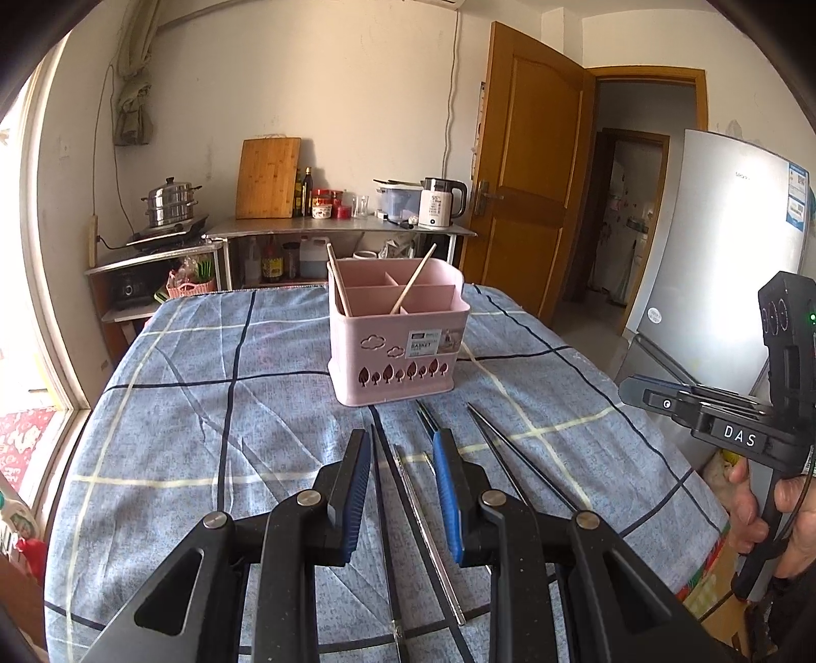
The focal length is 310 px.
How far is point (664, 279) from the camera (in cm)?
72.3
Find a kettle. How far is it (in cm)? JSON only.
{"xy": [437, 192], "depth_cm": 122.0}
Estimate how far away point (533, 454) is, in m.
0.30
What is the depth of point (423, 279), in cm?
39.2
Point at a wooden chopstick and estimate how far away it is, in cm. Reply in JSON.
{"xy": [403, 291], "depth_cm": 34.2}
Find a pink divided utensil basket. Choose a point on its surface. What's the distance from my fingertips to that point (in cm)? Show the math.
Where the fingertips would meet: at (403, 438), depth ≈ 13.1 cm
Pink divided utensil basket: at (386, 357), depth ≈ 33.3 cm
Ahead = object depth - fingertip depth = 33.3 - 13.1 = 20.2 cm
Right of the fingertips ≈ -1.8 cm
Down from the fingertips ≈ -3.4 cm
Straight-line distance = sqrt(ahead^2 + right^2 + down^2) = sqrt(20.2^2 + (-1.8)^2 + (-3.4)^2) = 20.6 cm
